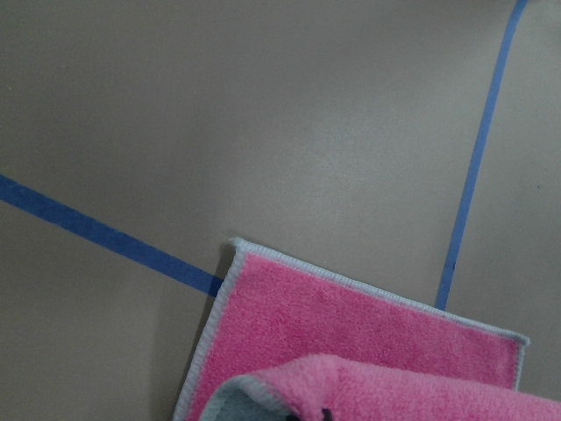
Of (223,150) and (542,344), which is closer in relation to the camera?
(223,150)

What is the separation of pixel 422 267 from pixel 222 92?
0.18 meters

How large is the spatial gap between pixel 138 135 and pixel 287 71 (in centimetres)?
10.2

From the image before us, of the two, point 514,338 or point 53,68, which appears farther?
point 514,338

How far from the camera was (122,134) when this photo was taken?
0.21 m

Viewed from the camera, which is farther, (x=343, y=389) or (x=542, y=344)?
(x=542, y=344)

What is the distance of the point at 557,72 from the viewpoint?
1.246 feet

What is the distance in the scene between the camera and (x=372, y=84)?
0.28 m

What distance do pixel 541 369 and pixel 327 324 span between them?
199mm

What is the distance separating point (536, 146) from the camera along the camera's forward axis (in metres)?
0.35

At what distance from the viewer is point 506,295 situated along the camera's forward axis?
31.1 centimetres

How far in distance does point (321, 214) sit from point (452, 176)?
119 millimetres

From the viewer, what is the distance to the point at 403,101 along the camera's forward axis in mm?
294

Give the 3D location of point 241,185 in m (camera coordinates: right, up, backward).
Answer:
(-0.022, 0.015, -0.234)

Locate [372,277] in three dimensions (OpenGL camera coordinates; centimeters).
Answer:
(5.9, -4.2, -26.3)

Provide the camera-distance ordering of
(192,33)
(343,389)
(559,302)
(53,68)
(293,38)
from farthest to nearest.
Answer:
(559,302)
(293,38)
(192,33)
(53,68)
(343,389)

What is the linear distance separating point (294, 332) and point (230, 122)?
0.416 ft

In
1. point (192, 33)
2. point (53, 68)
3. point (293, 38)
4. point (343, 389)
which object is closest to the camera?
point (343, 389)

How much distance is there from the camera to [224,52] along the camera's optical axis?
0.24 meters

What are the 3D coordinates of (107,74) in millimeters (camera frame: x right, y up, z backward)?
(-90, 71, -211)

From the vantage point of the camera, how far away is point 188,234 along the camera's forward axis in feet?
0.71

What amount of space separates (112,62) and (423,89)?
8.49 inches

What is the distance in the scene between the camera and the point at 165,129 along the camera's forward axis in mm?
219
